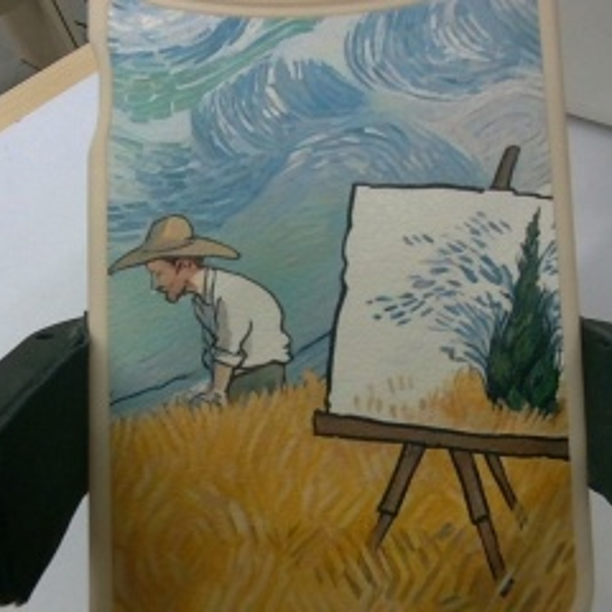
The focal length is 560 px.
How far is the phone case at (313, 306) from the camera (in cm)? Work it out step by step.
True size: about 7.1 cm
Edges: (90, 306), (575, 306)
Size in the image = 575 - 90 = 485 px
Distance = focal length * true size / size in the image = 560 * 7.1 / 485 = 8.2 cm
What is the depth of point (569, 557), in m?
0.080
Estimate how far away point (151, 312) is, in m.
0.078
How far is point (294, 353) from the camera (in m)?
0.078
